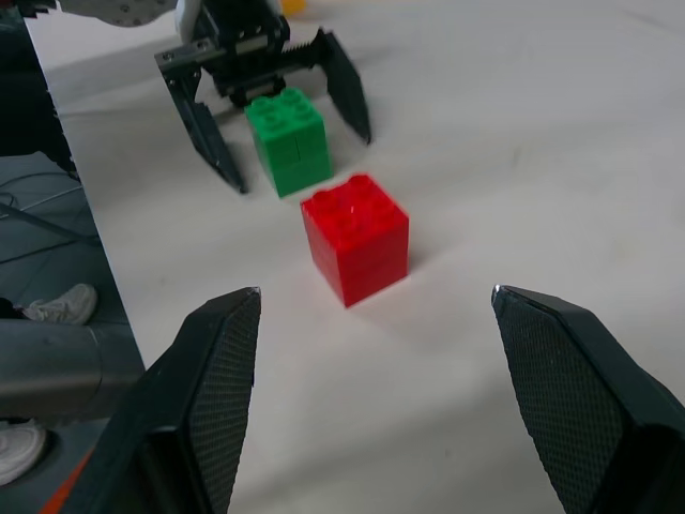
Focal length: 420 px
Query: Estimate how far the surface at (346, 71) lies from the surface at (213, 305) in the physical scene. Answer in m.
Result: Looks like 0.194 meters.
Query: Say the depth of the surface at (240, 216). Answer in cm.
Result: 20.8 centimeters, roughly.
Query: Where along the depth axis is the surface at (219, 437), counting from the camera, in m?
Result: 0.068 meters, roughly.
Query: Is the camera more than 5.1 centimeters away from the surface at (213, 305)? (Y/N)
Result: Y
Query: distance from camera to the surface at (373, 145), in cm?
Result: Depth: 23.1 centimeters.
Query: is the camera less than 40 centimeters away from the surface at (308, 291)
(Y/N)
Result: Y
